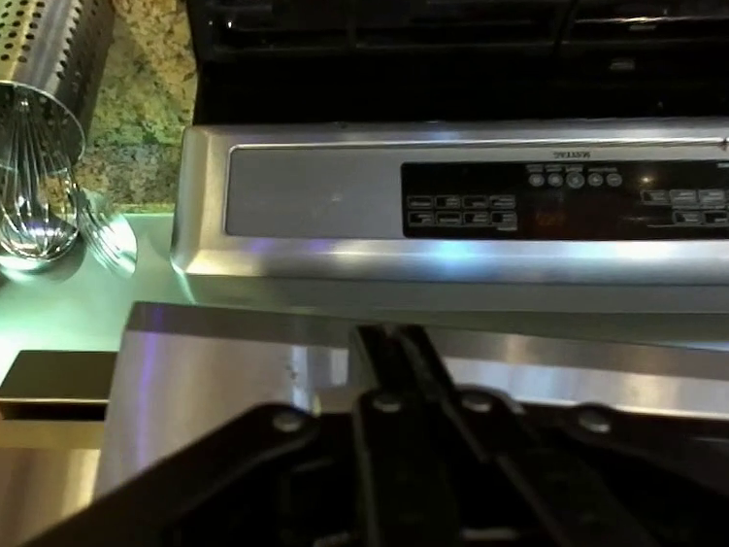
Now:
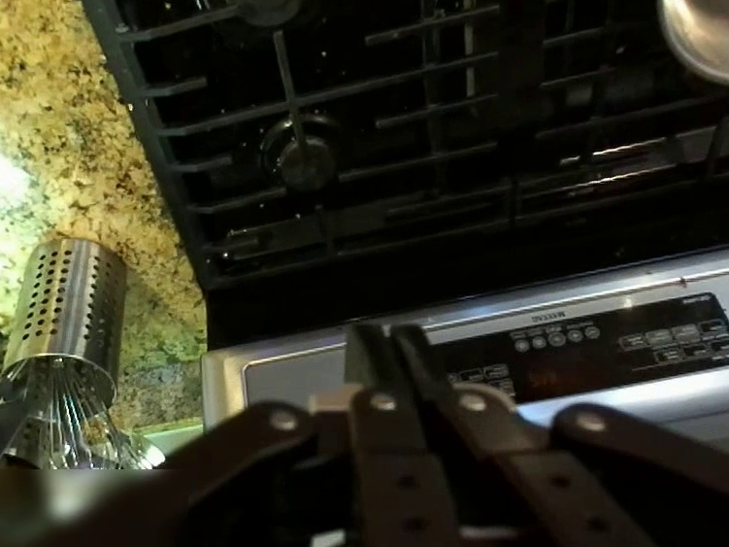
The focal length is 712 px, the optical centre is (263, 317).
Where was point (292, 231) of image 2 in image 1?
[312, 7]
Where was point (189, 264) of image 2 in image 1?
[188, 25]
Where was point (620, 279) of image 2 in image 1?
[659, 129]
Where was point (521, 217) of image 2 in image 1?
[568, 42]
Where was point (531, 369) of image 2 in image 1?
[540, 207]
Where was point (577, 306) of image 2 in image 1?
[605, 149]
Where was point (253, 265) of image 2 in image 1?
[260, 41]
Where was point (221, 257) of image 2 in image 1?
[225, 25]
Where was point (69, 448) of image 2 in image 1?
[24, 200]
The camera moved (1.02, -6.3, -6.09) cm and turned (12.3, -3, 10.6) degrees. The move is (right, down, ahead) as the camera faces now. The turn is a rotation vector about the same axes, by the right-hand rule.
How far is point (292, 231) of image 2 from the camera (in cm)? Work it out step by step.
Same point in image 1: (312, 7)
Lens distortion: small
Corrected for the turn = (312, 7) rotated by (-12.3, 3, -10.6) degrees = (304, 168)
Disparity in y = 168 - 231 = -63 px
Pixels from centre = 168 - 317 = -149 px
Depth = (focal length * move down - pixels from centre * move ahead) / disparity = (712 * (-6.3) - (-149) * (-6.09)) / (-63) = (-4485.6 - 907.41) / (-63) = -5393.01 / (-63) = 85.6 cm
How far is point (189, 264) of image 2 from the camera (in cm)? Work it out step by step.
Same point in image 1: (188, 25)
Lens distortion: small
Corrected for the turn = (188, 25) rotated by (-12.3, 3, -10.6) degrees = (193, 206)
Disparity in y = 206 - 264 = -58 px
Pixels from centre = 206 - 317 = -111 px
Depth = (focal length * move down - pixels from centre * move ahead) / disparity = (712 * (-6.3) - (-111) * (-6.09)) / (-58) = (-4485.6 - 675.99) / (-58) = -5161.59 / (-58) = 89.0 cm
